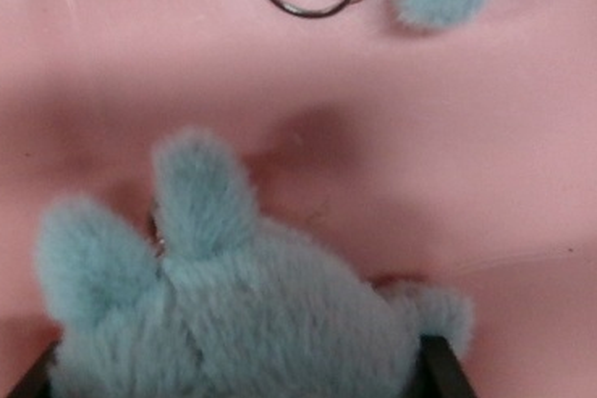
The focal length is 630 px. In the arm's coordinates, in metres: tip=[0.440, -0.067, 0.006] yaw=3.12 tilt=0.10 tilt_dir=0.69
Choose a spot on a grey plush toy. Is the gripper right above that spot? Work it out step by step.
Grey plush toy: pixel (238, 377)
Where the gripper would land: (253, 340)
Offset right in the picture ≈ 0.005 m (measured parallel to the ground, though from here the point appears left of the landing spot)
Offset up in the picture ≈ 0.026 m (measured parallel to the ground, though from here the point appears below the landing spot)
Picture right, in the arm's axes = (cos(yaw), sin(yaw)) = (cos(3.12), sin(3.12)) = (-1.000, 0.022)
Picture up, in the arm's axes = (-sin(yaw), cos(yaw)) = (-0.022, -1.000)
Move = offset right × picture right + offset up × picture up = 0.005 × (-1.000, 0.022) + 0.026 × (-0.022, -1.000) = (-0.006, -0.026) m
Goal = tip + move = (0.440, -0.067) + (-0.006, -0.026) = (0.434, -0.093) m
Distance to move = √((-0.006)² + (-0.026)²) = 0.027 m
Lined up (within 0.02 m)? 0.027 ≥ 0.02, so no
